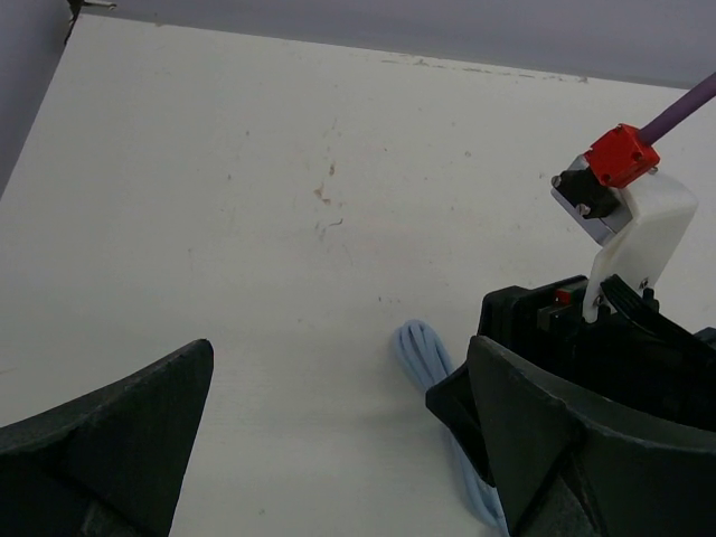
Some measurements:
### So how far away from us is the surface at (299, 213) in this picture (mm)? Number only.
439

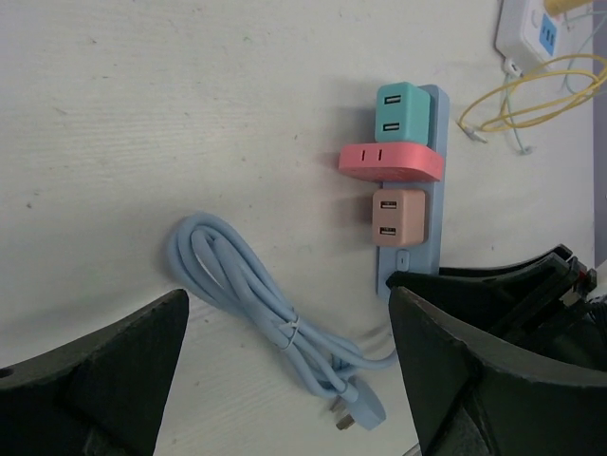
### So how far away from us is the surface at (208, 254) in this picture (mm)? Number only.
215

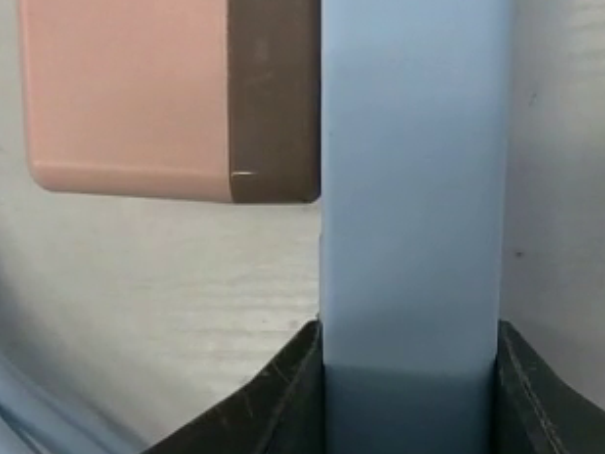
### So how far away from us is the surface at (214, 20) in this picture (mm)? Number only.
115

